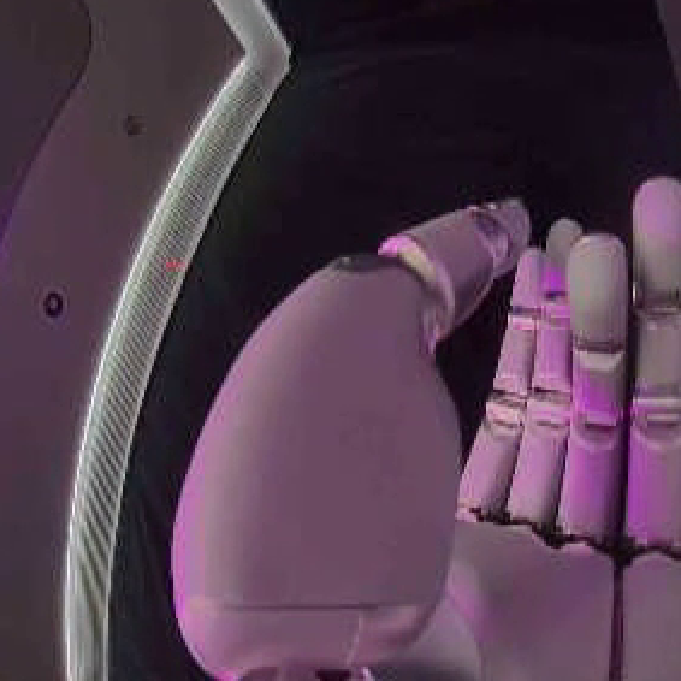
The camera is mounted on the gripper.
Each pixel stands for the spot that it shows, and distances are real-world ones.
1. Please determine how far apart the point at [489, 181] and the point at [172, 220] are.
1332 mm
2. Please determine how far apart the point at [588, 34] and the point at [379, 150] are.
680 mm
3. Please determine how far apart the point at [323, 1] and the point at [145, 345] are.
1412 mm
